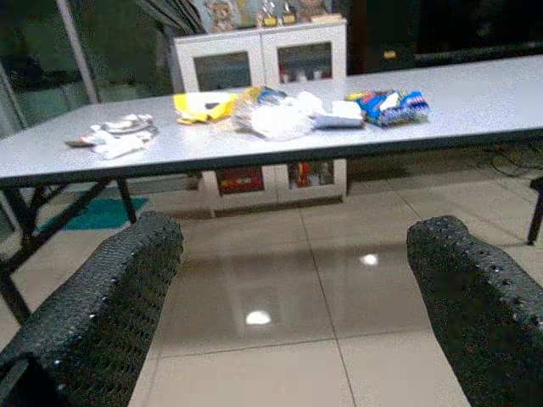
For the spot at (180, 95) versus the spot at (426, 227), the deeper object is the spot at (180, 95).
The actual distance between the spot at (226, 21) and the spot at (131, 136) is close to forty-seven inches.
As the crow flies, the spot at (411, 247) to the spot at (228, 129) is twenty-five inches.
